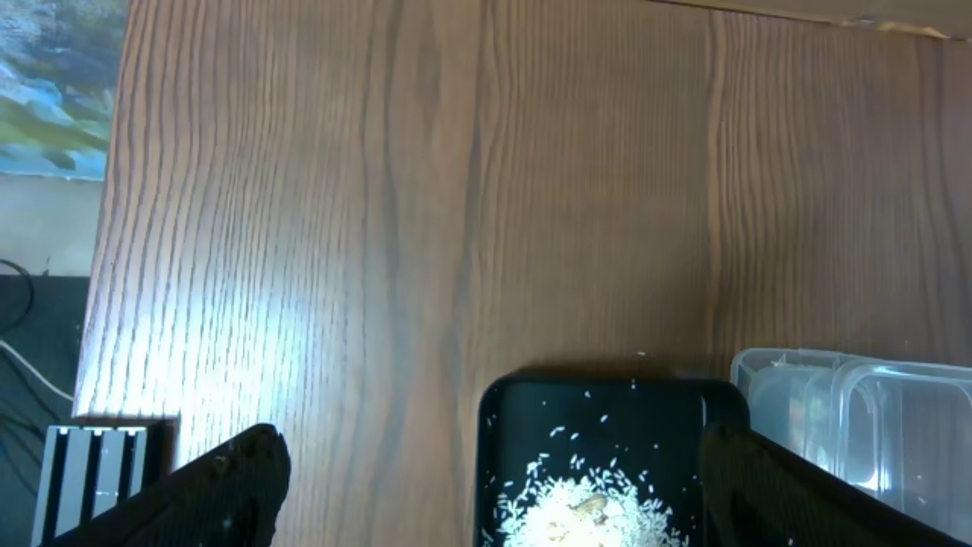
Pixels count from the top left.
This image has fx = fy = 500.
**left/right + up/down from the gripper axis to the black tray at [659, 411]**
right: 12.9 centimetres, down: 18.3 centimetres

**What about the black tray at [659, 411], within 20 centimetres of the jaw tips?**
no

